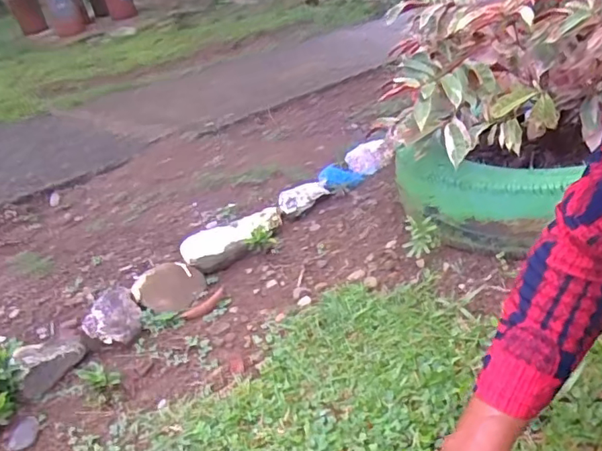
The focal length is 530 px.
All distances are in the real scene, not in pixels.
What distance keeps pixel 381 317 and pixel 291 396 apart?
0.19m

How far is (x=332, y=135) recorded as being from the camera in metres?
1.68

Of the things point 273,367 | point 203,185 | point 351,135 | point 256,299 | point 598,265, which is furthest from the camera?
point 351,135

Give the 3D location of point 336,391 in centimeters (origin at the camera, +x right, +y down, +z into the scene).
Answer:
(4.6, 21.1, 65.8)

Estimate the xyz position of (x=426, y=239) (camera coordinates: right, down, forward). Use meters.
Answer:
(0.205, 0.023, 0.853)

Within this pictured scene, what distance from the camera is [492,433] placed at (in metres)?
0.39

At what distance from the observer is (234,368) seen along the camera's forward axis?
76.0cm

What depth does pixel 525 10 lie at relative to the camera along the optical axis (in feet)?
2.22

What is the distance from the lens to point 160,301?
3.010 ft

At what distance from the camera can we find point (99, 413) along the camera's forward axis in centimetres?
71.9

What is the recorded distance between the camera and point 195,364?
79.0cm

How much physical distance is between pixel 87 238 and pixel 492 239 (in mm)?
976

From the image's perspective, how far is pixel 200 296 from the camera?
945 mm

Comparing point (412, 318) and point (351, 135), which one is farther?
point (351, 135)

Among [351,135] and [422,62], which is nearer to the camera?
[422,62]

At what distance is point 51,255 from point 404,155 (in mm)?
886

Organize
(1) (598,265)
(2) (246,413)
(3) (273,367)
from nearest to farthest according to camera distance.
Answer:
(1) (598,265) → (2) (246,413) → (3) (273,367)

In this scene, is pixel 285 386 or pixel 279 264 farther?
pixel 279 264

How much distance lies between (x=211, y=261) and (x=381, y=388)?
45.6 centimetres

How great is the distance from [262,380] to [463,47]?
1.909 ft

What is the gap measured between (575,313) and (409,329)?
0.37 metres

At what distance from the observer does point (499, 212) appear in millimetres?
801

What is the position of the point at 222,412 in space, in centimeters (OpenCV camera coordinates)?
(-9.9, 23.9, 66.6)
